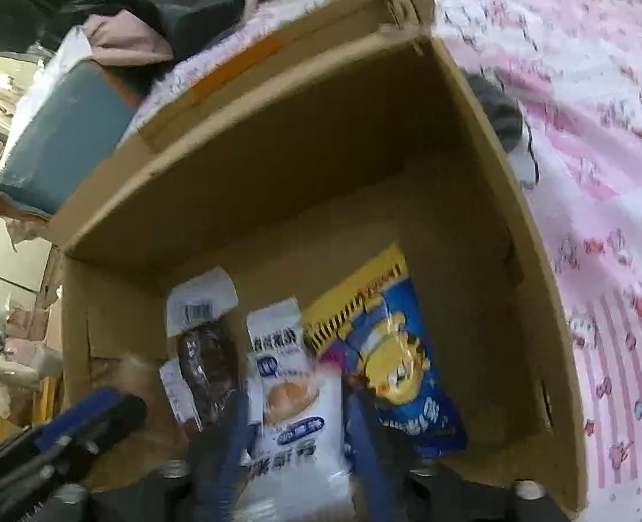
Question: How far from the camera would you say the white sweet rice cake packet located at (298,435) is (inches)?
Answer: 4.1

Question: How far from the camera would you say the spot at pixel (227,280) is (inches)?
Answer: 10.3

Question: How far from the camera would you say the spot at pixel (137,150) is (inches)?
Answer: 13.1

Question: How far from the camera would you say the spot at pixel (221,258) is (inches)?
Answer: 10.7

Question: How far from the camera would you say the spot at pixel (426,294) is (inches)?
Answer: 7.8

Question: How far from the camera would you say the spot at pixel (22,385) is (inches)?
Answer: 42.3

